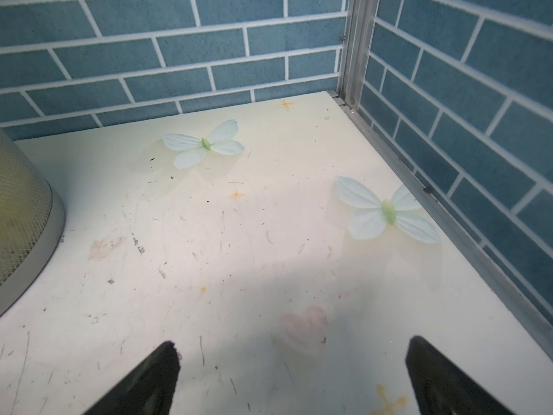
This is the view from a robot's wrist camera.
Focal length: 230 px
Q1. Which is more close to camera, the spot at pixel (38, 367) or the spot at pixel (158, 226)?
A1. The spot at pixel (38, 367)

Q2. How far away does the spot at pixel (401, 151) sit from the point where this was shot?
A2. 363 mm

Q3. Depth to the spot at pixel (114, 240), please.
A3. 229 mm

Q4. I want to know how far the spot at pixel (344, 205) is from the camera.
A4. 246 mm

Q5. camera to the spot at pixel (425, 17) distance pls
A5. 273 mm

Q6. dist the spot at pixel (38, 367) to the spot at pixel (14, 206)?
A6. 118 mm

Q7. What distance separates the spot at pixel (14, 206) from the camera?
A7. 196 mm

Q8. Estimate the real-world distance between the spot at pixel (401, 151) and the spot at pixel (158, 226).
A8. 354 mm

